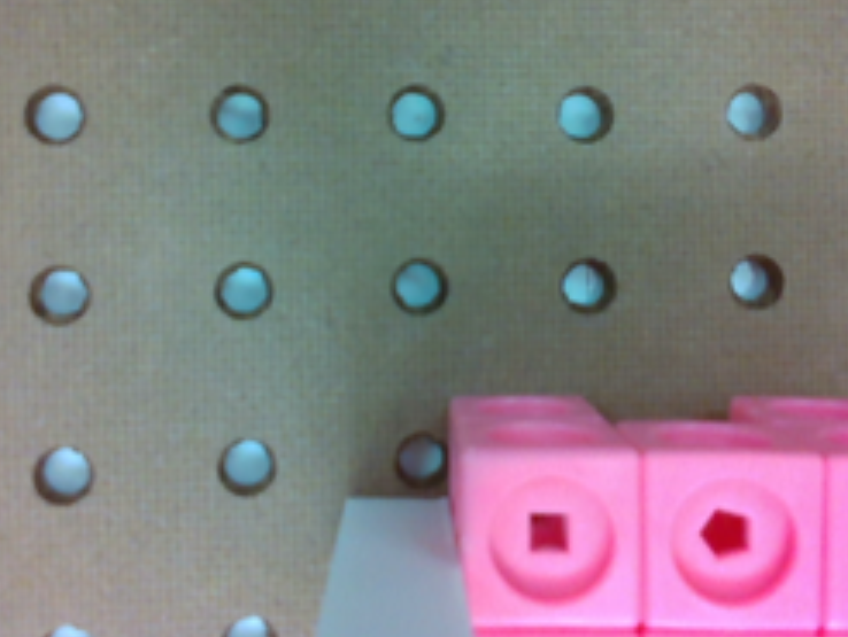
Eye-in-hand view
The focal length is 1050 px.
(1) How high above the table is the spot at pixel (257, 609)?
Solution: Its height is 0.00 meters.
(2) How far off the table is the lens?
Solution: It's 0.15 meters up.
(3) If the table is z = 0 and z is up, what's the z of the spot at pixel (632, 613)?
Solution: Its height is 0.04 meters.
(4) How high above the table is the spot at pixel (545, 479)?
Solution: It's 0.04 meters up.
